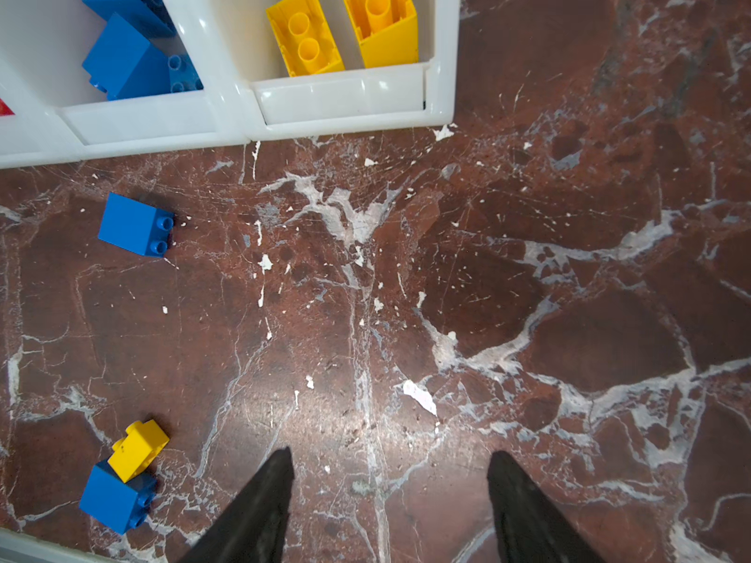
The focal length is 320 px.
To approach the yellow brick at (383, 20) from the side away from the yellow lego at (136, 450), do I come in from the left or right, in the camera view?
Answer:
right
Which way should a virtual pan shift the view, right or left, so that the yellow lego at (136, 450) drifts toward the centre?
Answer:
left
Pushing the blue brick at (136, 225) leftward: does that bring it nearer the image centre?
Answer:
no
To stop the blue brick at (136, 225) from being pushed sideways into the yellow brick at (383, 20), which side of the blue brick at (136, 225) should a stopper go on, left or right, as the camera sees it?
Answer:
right
